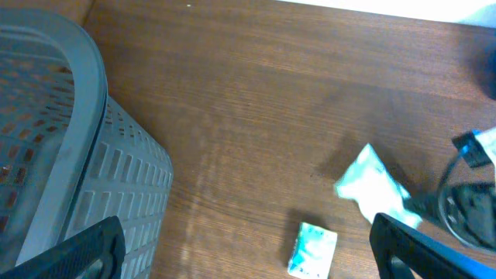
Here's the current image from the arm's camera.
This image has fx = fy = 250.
[request] How far does the TCP still need to travel forward to reach the level of the grey basket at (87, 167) in cm?
[reply] Approx. 5.9cm
[request] What lateral correction lines the TCP up with the grey basket in cm?
[reply] 9.9cm to the left
